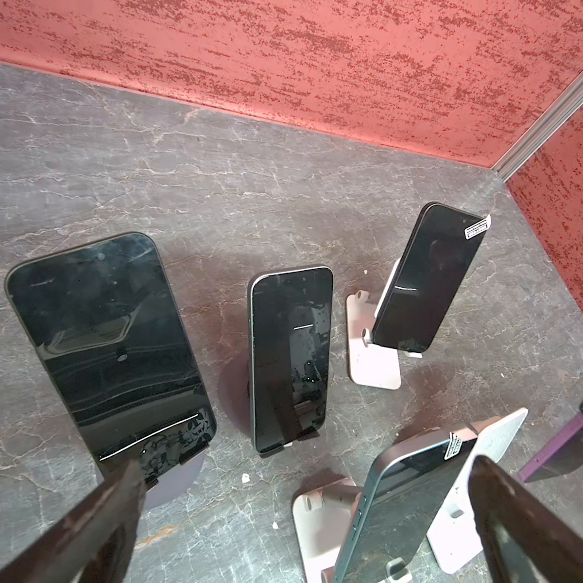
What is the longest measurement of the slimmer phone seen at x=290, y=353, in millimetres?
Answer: Roughly 146 mm.
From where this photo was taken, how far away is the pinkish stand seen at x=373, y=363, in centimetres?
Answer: It's 38.6 cm away.
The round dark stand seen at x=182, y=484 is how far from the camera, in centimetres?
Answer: Roughly 27.2 cm from the viewpoint.
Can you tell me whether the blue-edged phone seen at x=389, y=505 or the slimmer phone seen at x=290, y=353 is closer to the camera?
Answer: It looks like the blue-edged phone is nearer.
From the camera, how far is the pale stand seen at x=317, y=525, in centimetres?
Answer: It's 28.6 cm away.
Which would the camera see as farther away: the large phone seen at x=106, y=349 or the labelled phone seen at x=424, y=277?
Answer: It would be the labelled phone.
